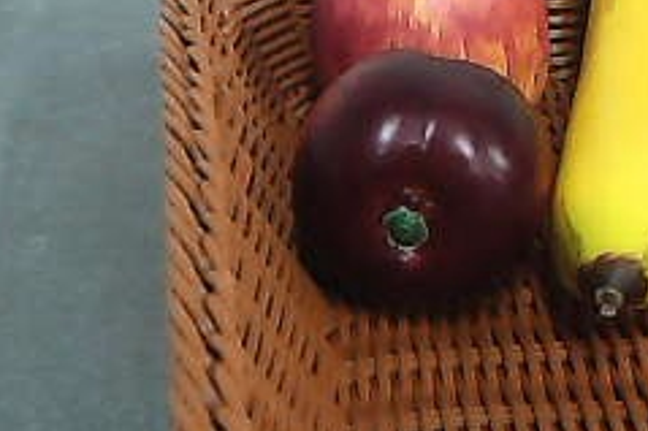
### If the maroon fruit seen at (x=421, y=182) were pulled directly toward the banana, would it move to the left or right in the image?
right

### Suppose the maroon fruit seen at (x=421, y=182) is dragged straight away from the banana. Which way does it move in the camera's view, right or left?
left

